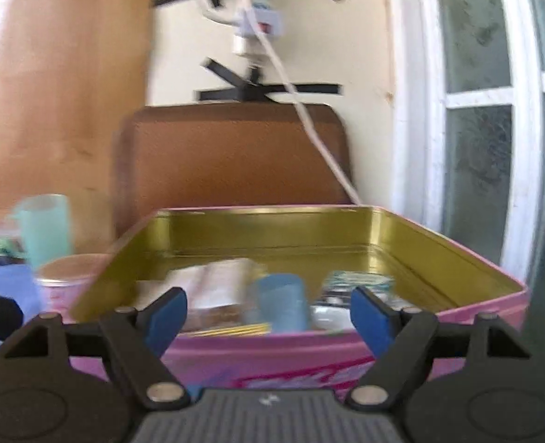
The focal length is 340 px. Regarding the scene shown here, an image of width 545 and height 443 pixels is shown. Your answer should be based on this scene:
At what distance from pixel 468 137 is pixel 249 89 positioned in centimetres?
32.6

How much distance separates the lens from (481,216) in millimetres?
413

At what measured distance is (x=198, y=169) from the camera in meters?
0.465

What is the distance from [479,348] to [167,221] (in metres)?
0.395

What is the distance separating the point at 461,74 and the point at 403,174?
0.187m

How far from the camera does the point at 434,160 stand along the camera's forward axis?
0.500m

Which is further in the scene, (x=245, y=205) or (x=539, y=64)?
(x=245, y=205)

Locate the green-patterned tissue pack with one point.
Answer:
[357, 281]

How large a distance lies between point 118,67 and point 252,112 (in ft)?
0.700

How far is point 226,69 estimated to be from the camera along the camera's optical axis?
46.9 cm

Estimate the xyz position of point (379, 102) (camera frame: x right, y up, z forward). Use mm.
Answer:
(177, 195, 529)

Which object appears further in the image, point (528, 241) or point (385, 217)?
point (385, 217)

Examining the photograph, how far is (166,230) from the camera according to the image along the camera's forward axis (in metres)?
0.420

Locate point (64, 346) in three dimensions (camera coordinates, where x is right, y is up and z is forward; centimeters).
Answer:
(-4.9, -3.0, 6.8)

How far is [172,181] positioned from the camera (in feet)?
1.514

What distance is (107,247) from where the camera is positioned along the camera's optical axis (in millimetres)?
482

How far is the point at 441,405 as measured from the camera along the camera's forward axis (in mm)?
51
